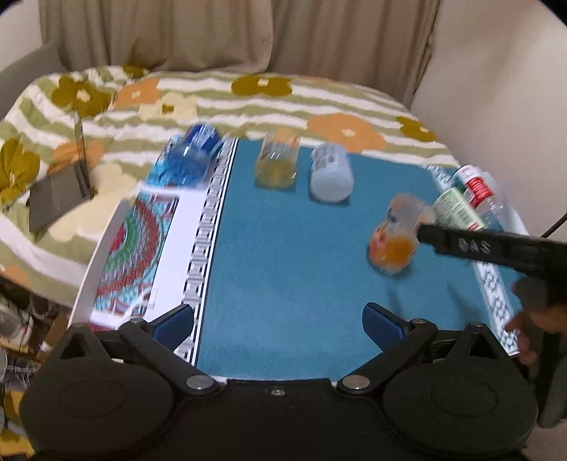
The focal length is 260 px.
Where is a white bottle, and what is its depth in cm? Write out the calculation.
Position in the image: (331, 183)
Opposite edges: (310, 172), (352, 172)
Size in pixels = 352 - 310 = 42 px
Actual size ≈ 5.6 cm
Depth = focal length * actual size / size in pixels = 260 * 5.6 / 42 = 34.7 cm
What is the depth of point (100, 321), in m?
0.224
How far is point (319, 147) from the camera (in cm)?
36.7
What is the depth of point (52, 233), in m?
0.484
